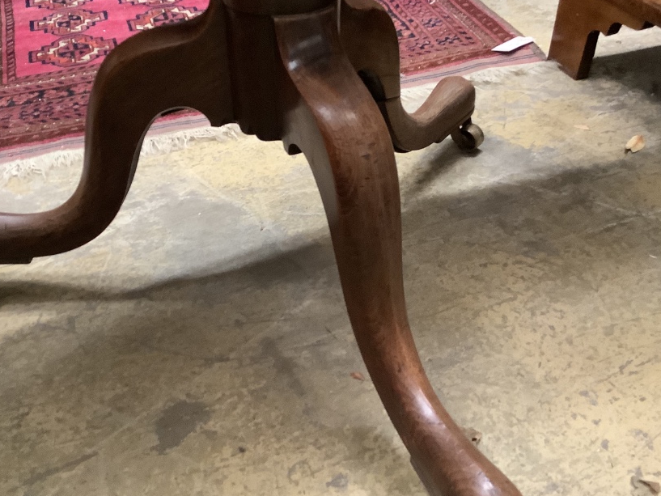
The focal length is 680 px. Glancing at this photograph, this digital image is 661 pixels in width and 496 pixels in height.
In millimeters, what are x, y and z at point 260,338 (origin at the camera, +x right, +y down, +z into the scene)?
(-72, 94, 702)

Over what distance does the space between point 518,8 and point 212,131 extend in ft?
2.49

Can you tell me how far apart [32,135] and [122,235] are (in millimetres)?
325

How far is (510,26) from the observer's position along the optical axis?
53.0 inches

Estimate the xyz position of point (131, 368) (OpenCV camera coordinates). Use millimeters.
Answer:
(-198, 120, 672)

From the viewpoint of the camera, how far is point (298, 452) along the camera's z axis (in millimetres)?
594

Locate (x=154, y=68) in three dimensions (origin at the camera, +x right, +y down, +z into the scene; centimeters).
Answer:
(-15, -16, 60)

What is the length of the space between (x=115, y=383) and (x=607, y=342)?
490 mm

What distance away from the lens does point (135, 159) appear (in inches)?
26.6

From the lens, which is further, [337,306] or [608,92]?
[608,92]

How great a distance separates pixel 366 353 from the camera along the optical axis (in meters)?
0.56

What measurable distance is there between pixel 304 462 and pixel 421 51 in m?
0.90

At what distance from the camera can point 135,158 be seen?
2.20 feet

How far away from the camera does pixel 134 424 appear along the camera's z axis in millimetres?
618

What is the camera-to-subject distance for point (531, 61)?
48.3 inches

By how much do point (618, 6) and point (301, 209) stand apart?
2.04ft

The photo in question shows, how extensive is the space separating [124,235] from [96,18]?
770 millimetres

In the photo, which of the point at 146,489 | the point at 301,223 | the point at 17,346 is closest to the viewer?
the point at 146,489

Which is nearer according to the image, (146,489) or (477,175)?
(146,489)

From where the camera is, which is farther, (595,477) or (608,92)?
(608,92)

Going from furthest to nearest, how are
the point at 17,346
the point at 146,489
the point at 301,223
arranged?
1. the point at 301,223
2. the point at 17,346
3. the point at 146,489

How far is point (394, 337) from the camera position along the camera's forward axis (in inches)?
21.8

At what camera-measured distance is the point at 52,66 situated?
4.09 feet
